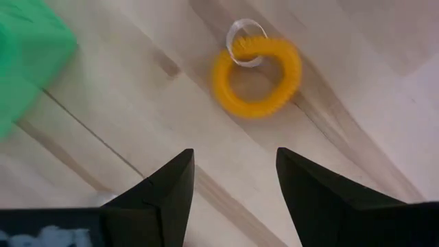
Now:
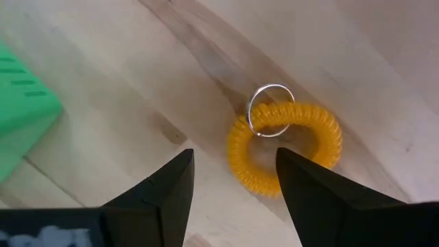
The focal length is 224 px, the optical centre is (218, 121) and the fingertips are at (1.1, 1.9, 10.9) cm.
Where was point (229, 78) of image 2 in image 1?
[214, 16]
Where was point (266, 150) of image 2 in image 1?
[244, 80]
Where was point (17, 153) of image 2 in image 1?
[35, 84]
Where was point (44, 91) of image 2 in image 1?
[61, 26]
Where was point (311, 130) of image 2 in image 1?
[278, 60]
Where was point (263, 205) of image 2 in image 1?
[243, 130]
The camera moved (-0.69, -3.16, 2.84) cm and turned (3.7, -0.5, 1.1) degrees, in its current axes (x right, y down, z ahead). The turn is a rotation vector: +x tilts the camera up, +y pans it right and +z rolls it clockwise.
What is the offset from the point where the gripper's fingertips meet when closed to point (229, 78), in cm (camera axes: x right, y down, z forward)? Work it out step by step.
Same point in image 1: (214, 16)
Lens distortion: small
With the camera's turn undone = (214, 16) rotated by (-3.7, 0.5, -1.1) degrees = (214, 33)
Shift in y = 33 − 78 = -45 px
Pixels from centre = 33 − 121 = -88 px
Depth = (focal length × move down − pixels from centre × move ahead) / shift = (224 × (-3.16) − (-88) × 2.84) / (-45) = (-707.84 − (-249.92)) / (-45) = -457.92 / (-45) = 10.2 cm
Right of the camera = (x − centre x) × depth / focal length = (229 − 218) × 10.2 / 224 = 0.5 cm
Down from the camera = (y − centre y) × depth / focal length = (78 − 121) × 10.2 / 224 = -2.0 cm
Offset = (right, down, depth) − fingertips = (0.5, -2.0, 10.2) − (1.1, 1.9, 10.9) = (-0.6, -3.9, -0.7) cm
Would closing now pinch that exact spot? no
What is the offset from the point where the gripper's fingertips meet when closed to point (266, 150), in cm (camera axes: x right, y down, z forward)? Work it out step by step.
Same point in image 1: (244, 80)
Lens distortion: small
With the camera's turn undone = (244, 80) rotated by (-3.7, 0.5, -1.1) degrees = (245, 94)
Shift in y = 94 − 150 = -56 px
Pixels from centre = 94 − 121 = -27 px
Depth = (focal length × move down − pixels from centre × move ahead) / shift = (224 × (-3.16) − (-27) × 2.84) / (-56) = (-707.84 − (-76.68)) / (-56) = -631.16 / (-56) = 11.3 cm
Right of the camera = (x − centre x) × depth / focal length = (266 − 218) × 11.3 / 224 = 2.4 cm
Down from the camera = (y − centre y) × depth / focal length = (150 − 121) × 11.3 / 224 = 1.5 cm
Offset = (right, down, depth) − fingertips = (2.4, 1.5, 11.3) − (1.1, 1.9, 10.9) = (1.3, -0.4, 0.4) cm
Would closing now pinch that exact spot? maybe
